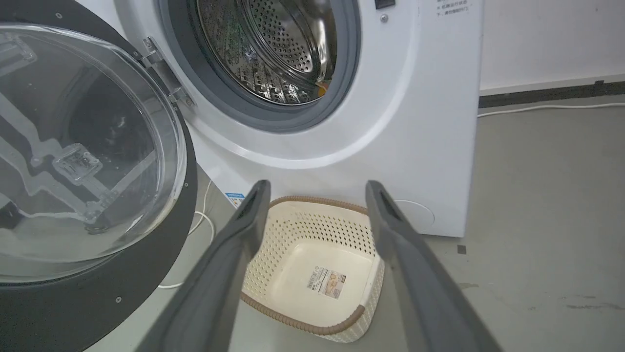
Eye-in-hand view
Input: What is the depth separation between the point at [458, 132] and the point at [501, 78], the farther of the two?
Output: 39.4cm farther.
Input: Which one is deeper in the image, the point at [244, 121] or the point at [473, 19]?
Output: The point at [244, 121] is the more distant one.
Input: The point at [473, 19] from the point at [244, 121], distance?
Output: Straight line: 40.3cm.
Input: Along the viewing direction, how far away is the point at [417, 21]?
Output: 26.5cm or so.
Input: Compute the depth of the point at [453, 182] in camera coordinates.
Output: The depth is 39.5cm.
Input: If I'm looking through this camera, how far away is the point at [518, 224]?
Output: Roughly 49.8cm.
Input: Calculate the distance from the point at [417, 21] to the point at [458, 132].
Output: ~15.8cm
